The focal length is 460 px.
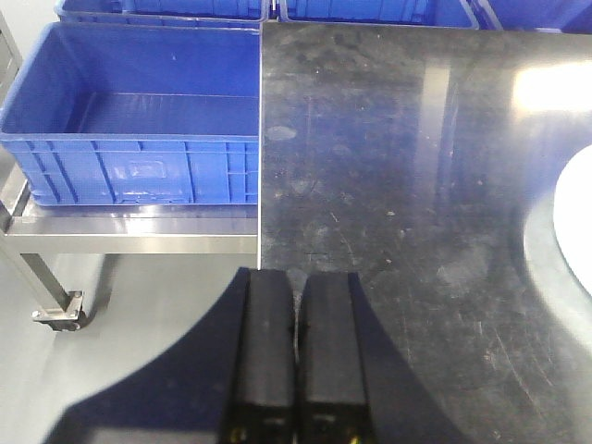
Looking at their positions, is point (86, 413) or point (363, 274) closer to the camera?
point (86, 413)

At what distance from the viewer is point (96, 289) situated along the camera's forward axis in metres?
1.16

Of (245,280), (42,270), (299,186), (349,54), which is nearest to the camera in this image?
(245,280)

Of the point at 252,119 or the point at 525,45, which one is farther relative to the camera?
the point at 252,119

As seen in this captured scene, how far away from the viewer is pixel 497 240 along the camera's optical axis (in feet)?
1.05

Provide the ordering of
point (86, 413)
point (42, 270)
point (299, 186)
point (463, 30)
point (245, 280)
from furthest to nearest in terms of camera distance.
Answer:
point (42, 270)
point (463, 30)
point (299, 186)
point (245, 280)
point (86, 413)

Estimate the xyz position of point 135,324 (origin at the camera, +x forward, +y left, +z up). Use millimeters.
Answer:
(1107, 360, -295)

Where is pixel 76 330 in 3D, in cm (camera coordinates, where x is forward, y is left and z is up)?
(108.6, 49.1, -30.4)

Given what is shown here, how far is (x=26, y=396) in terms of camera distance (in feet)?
3.23

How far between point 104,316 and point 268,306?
113.2 centimetres

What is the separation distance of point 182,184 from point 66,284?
584 millimetres

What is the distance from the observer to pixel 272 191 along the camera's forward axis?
0.34 metres

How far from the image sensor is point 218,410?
2.60 inches

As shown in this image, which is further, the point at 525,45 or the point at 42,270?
the point at 42,270

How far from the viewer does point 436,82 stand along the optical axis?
0.44 m

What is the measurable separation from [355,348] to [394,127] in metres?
0.33

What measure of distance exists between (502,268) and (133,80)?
2.922 feet

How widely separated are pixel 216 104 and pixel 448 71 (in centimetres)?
64.6

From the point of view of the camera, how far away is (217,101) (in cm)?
102.0

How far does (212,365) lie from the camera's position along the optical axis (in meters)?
0.08

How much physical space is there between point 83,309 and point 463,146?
102.8cm

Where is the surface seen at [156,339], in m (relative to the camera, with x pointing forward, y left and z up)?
(1.086, 0.303, -0.324)

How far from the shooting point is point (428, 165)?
1.197ft
